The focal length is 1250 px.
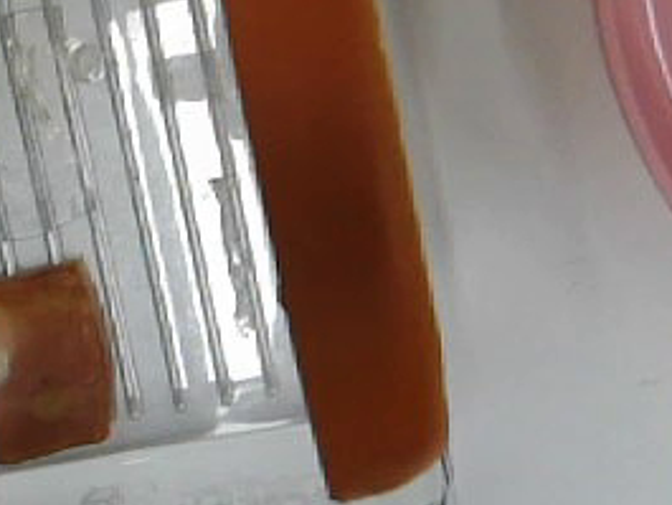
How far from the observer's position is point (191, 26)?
0.281 metres

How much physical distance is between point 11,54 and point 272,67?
0.152 m

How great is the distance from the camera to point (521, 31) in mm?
281

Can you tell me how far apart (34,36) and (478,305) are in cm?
12.0

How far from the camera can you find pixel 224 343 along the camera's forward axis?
0.299m

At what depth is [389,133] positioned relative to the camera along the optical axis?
0.505ft

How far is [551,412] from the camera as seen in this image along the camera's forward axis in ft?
0.995

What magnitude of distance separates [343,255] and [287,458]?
16.0cm

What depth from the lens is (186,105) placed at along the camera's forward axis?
285 mm

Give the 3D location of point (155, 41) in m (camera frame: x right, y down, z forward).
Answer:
(-0.041, -0.048, 0.282)

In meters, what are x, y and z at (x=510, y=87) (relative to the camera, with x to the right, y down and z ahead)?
(0.040, -0.038, 0.284)

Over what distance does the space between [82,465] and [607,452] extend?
4.89 inches

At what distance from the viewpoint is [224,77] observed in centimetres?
28.3

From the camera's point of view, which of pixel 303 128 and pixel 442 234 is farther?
pixel 442 234

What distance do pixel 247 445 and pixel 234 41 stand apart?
172 mm

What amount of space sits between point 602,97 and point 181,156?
98 millimetres

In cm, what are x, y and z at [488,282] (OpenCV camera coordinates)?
(3.5, 0.7, 29.6)

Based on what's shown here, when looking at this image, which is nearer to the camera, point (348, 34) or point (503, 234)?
point (348, 34)

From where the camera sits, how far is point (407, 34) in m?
0.281

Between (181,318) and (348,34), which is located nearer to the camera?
(348,34)

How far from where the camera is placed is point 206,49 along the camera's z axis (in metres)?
0.282
